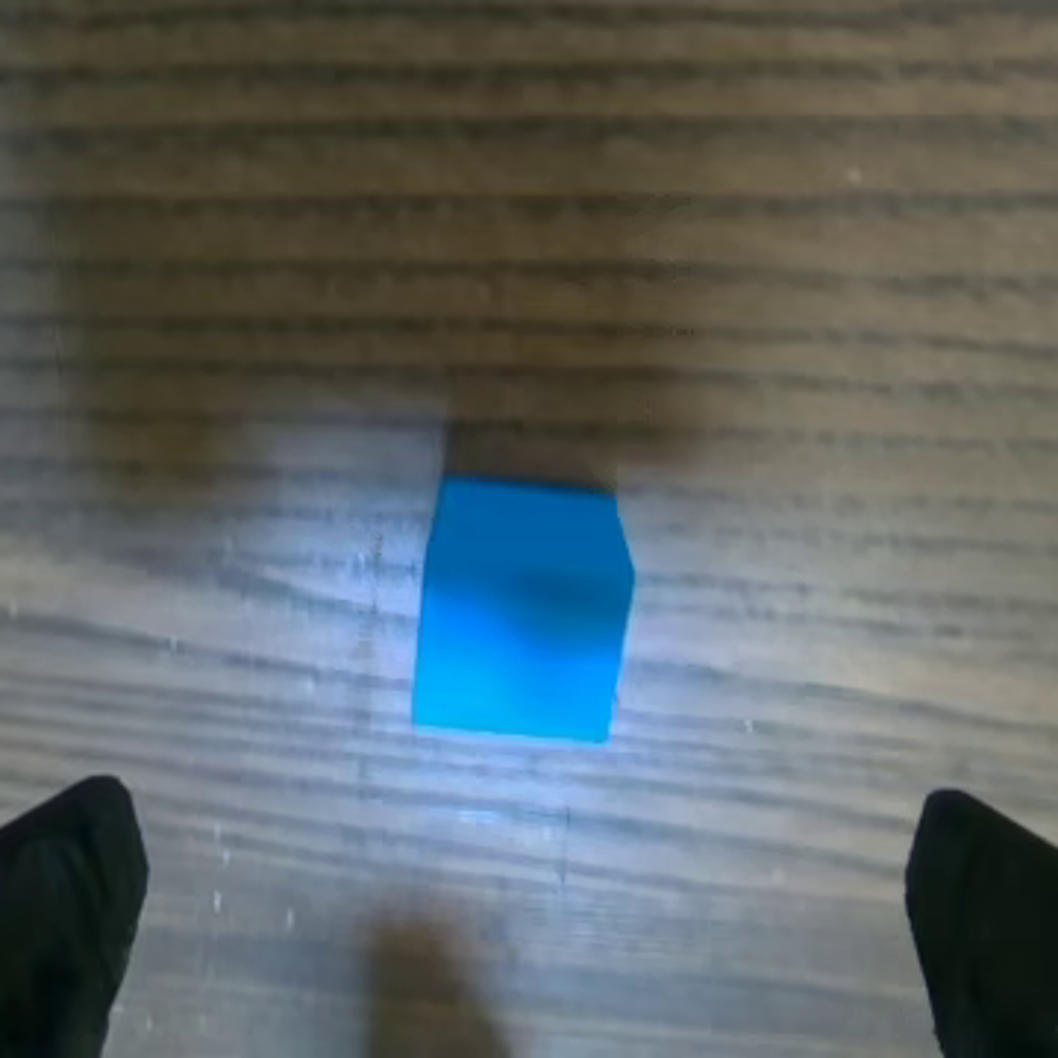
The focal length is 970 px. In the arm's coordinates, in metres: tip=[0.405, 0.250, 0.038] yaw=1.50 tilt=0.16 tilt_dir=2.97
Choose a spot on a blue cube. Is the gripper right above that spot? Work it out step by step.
Blue cube: at (527, 601)
Where the gripper would land: (520, 704)
Offset right in the image ≈ 0.001 m
Offset up in the image ≈ 0.014 m
Image right, in the arm's axes = (cos(yaw), sin(yaw)) = (cos(1.50), sin(1.50)) = (0.071, 0.997)
Image up, in the arm's axes = (-sin(yaw), cos(yaw)) = (-0.997, 0.071)
Move = offset right × image right + offset up × image up = 0.001 × (0.071, 0.997) + 0.014 × (-0.997, 0.071) = (-0.014, 0.002) m
Target = tip + move = (0.405, 0.250) + (-0.014, 0.002) = (0.391, 0.252) m
Length of the move = √((-0.014)² + 0.002²) = 0.014 m
Lined up (within 0.02 m)? 0.014 < 0.02, so yes
